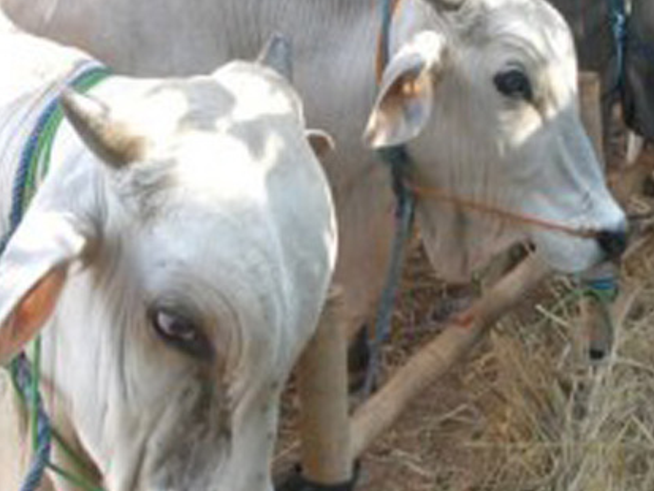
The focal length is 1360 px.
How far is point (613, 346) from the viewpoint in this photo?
3419 mm

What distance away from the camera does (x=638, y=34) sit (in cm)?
429

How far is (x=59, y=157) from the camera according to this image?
1920 millimetres

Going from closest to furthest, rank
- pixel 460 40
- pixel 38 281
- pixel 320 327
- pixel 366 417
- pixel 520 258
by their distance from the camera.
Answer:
pixel 38 281 → pixel 320 327 → pixel 366 417 → pixel 460 40 → pixel 520 258

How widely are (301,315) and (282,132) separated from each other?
0.26 metres

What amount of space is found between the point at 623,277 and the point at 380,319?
124 cm

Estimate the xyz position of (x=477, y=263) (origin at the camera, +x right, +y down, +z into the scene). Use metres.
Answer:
(0.38, 0.05, 3.42)

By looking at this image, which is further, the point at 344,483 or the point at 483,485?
the point at 483,485

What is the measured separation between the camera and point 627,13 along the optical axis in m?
4.27

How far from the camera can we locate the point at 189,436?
179 cm

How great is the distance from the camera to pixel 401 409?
8.58ft

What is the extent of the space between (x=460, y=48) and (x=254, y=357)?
61.9 inches

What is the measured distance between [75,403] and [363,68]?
166 centimetres

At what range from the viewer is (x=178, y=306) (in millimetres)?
1717

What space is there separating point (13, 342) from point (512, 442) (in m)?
1.80

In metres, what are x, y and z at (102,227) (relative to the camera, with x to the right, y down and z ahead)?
(-0.30, -0.02, 1.79)

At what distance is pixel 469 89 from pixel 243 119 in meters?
1.37

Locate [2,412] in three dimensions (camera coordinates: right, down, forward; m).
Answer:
(-0.53, 0.27, 2.20)

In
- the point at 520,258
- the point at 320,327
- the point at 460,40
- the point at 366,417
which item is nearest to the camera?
the point at 320,327

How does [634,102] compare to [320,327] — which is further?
[634,102]

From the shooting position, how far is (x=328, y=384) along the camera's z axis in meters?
2.14

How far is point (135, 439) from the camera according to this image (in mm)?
1816

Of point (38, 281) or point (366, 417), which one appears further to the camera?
point (366, 417)
